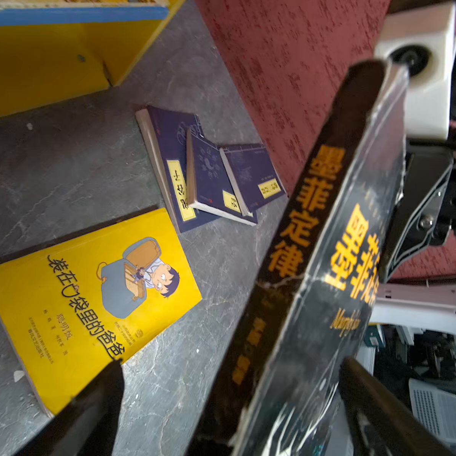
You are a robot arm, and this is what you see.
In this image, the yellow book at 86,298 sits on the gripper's left.
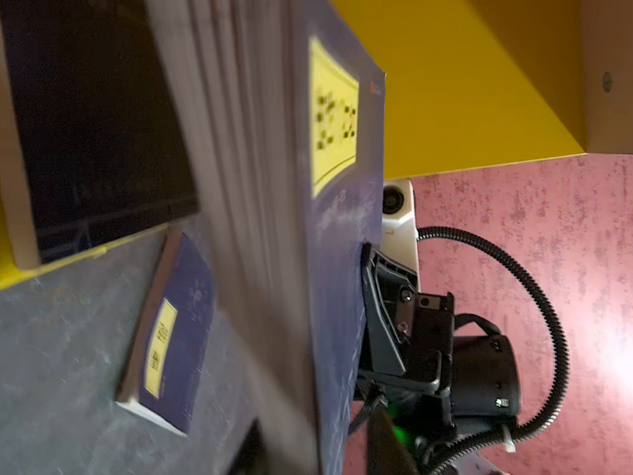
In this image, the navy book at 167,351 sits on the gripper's left.
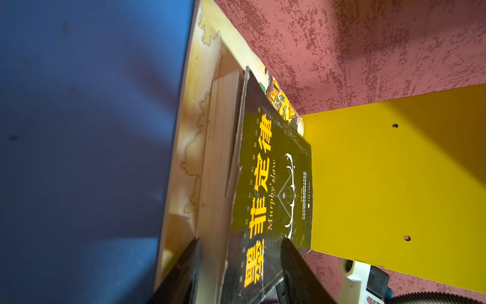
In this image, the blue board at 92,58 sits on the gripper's left.
